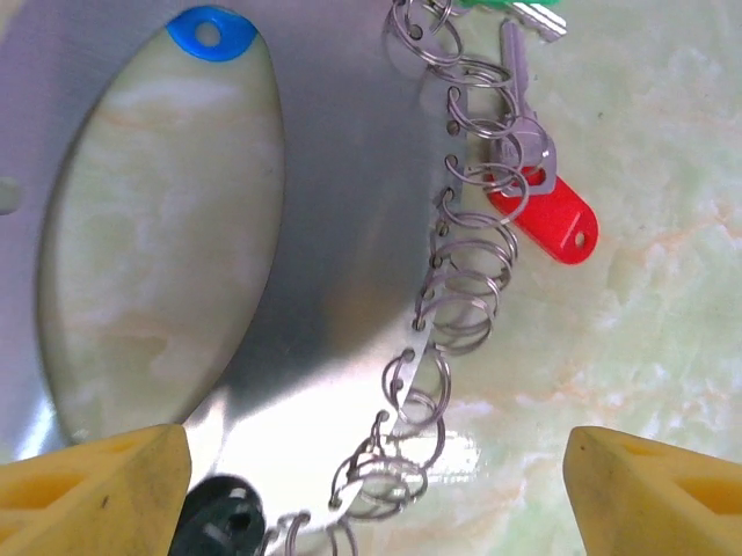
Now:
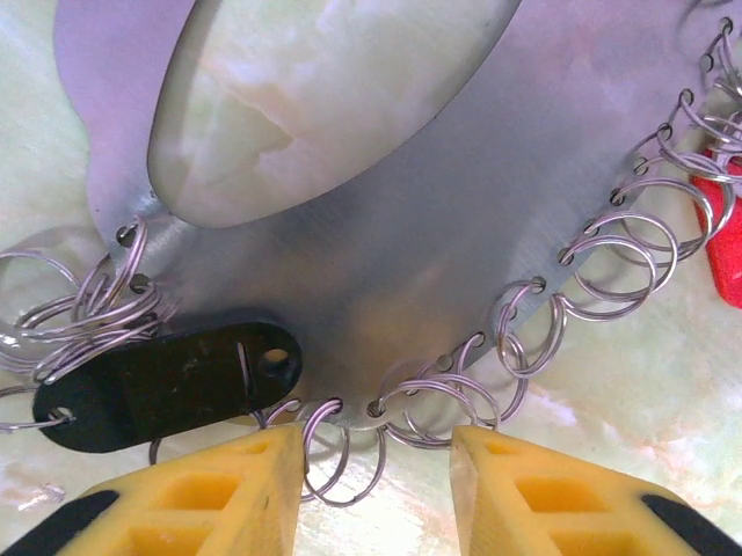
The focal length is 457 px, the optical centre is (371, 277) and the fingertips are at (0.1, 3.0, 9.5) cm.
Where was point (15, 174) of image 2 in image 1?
out of view
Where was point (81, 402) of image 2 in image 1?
out of view
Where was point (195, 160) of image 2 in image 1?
[101, 395]
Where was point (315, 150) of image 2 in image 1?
[189, 336]
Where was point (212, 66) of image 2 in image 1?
[76, 324]
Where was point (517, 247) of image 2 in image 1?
[378, 340]
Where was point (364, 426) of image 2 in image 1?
[333, 521]
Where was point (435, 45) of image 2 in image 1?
[239, 209]
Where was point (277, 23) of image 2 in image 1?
[108, 265]
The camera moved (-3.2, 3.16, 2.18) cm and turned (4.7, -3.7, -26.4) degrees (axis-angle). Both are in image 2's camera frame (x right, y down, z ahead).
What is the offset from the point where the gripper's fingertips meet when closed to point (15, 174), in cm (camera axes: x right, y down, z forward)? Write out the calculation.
Same point in image 1: out of view, so can't triangulate
Estimated depth ~ 8.8 cm
Right of the camera = (x - centre x) * depth / focal length = (15 - 371) * 8.8 / 457 = -6.9 cm
Down from the camera = (y - centre y) * depth / focal length = (174 - 277) * 8.8 / 457 = -2.0 cm
Offset = (right, down, depth) - fingertips = (-6.9, -2.0, 8.8) - (0.1, 3.0, 9.5) = (-7.0, -5.0, -0.7) cm
Between the fingers? no
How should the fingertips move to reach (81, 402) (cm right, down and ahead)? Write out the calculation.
Same point in image 1: out of view, so can't triangulate
Estimated depth ~ 8.7 cm
Right of the camera = (x - centre x) * depth / focal length = (81 - 371) * 8.7 / 457 = -5.5 cm
Down from the camera = (y - centre y) * depth / focal length = (402 - 277) * 8.7 / 457 = 2.4 cm
Offset = (right, down, depth) - fingertips = (-5.5, 2.4, 8.7) - (0.1, 3.0, 9.5) = (-5.6, -0.6, -0.8) cm
Between the fingers? no
